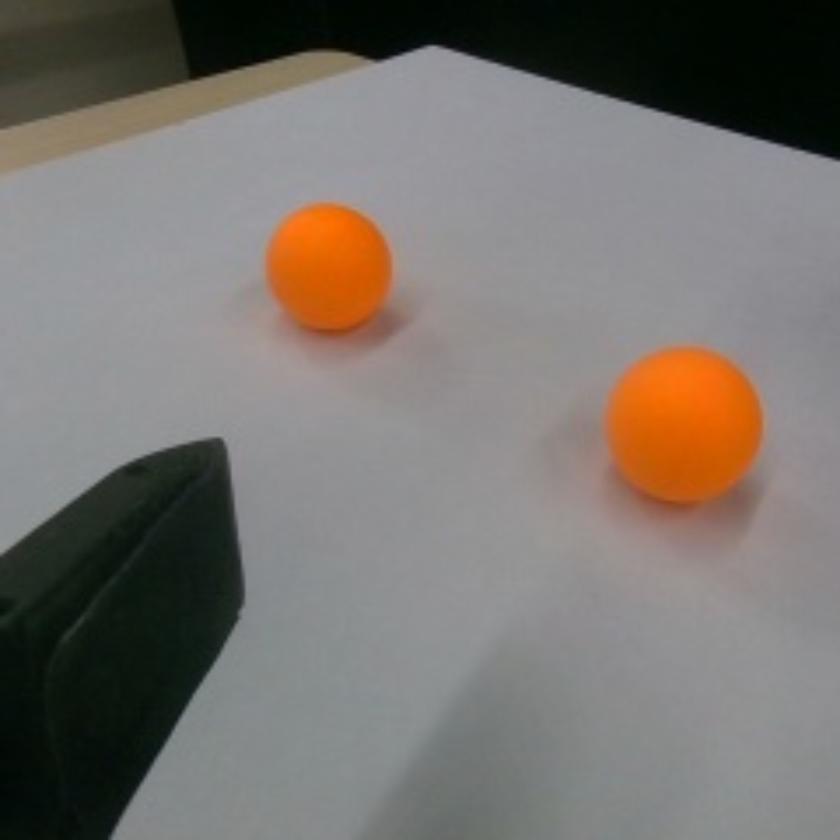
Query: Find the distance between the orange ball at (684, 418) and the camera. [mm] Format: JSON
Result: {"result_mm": 181}
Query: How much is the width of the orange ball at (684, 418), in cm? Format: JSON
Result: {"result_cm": 3.8}
